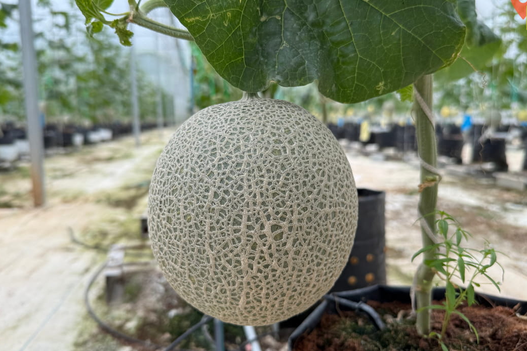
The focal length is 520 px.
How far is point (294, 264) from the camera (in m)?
0.349
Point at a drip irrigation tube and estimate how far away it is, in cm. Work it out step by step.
Pixel: (359, 309)
Opposite edges: (325, 295), (383, 322)
Apparent span = √((383 - 325)² + (322 - 295)²) = 64 px
True span ≈ 5.9 cm
Depth = focal length · true span / apparent span = 520 · 5.9 / 64 = 47.9 cm
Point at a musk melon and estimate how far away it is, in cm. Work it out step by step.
Pixel: (251, 210)
Opposite edges: (244, 322), (259, 98)
Apparent span = √((259 - 244)² + (322 - 98)²) = 225 px
True span ≈ 15.2 cm
Depth = focal length · true span / apparent span = 520 · 15.2 / 225 = 35.1 cm
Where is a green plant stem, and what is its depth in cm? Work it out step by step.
Pixel: (424, 199)
Opposite edges: (424, 334), (427, 75)
Apparent span = √((427 - 424)² + (334 - 75)²) = 259 px
True span ≈ 20.3 cm
Depth = focal length · true span / apparent span = 520 · 20.3 / 259 = 40.8 cm
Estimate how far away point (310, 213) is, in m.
0.345
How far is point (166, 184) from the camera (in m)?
0.361
